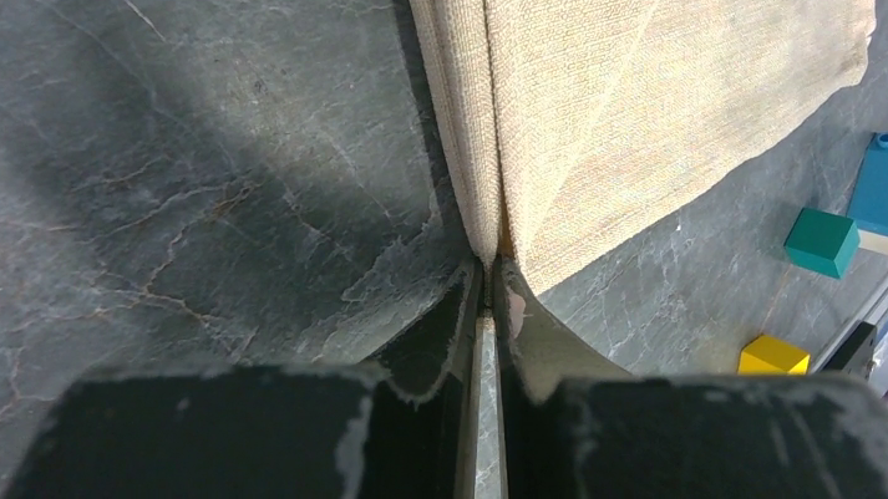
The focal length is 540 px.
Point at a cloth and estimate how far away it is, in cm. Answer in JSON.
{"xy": [648, 29], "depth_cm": 16.7}
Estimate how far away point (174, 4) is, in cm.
9.4
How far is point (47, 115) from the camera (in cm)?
8.7
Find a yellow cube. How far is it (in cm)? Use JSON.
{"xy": [772, 356], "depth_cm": 28.2}
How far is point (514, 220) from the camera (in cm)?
14.7
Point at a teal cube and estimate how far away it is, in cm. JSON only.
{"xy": [823, 237], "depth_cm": 27.6}
